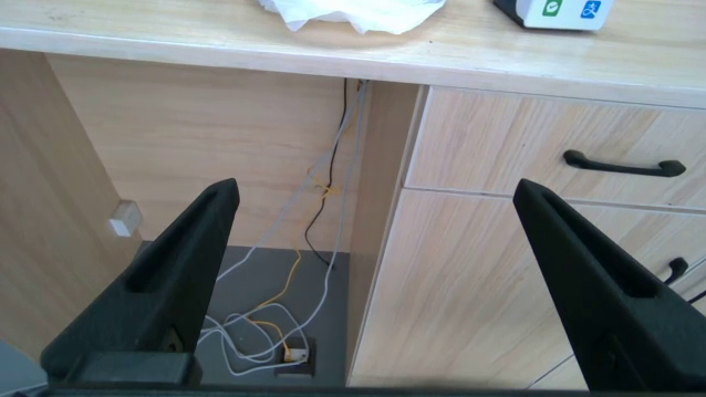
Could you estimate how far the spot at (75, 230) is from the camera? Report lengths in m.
~0.957 meters

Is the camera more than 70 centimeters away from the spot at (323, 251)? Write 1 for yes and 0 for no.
1

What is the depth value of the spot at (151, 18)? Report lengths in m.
~0.350 meters

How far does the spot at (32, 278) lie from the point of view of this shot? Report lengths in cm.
~84.3 centimeters

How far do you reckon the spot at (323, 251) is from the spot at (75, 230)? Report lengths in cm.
~71.5 centimeters

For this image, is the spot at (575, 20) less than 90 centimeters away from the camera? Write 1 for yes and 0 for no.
1

